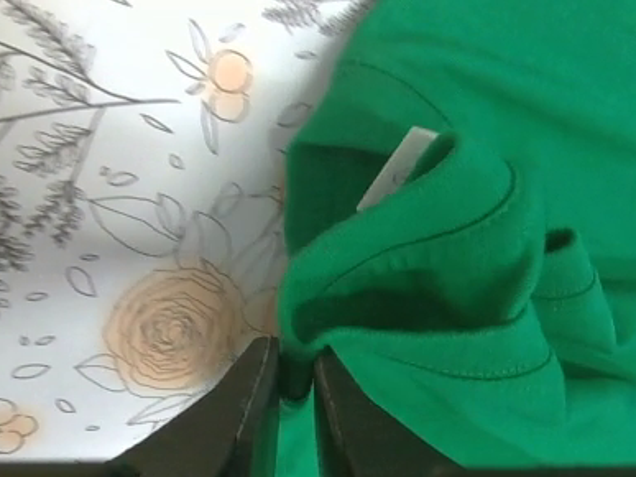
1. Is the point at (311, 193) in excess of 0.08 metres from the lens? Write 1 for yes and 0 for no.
1
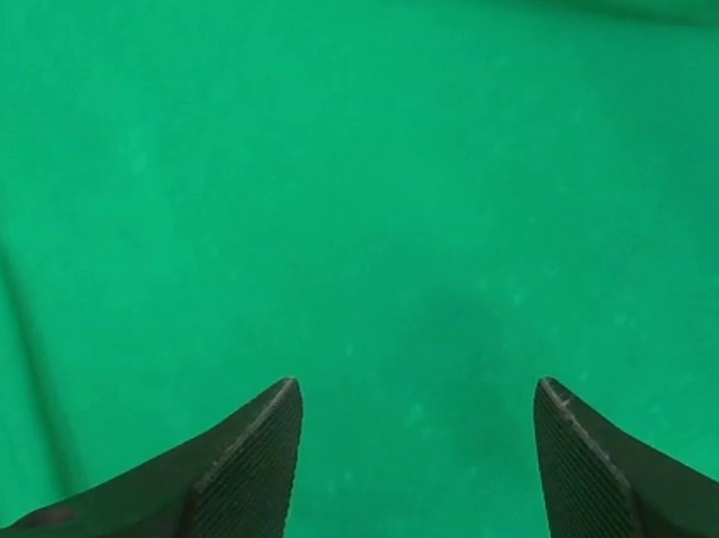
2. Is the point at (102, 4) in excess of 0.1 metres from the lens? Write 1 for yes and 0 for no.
1
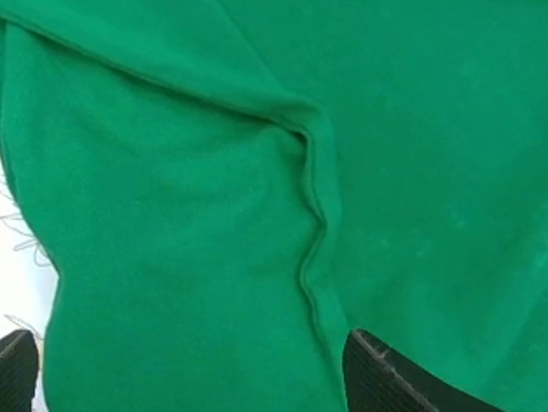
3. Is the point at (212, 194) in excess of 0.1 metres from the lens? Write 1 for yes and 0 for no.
1
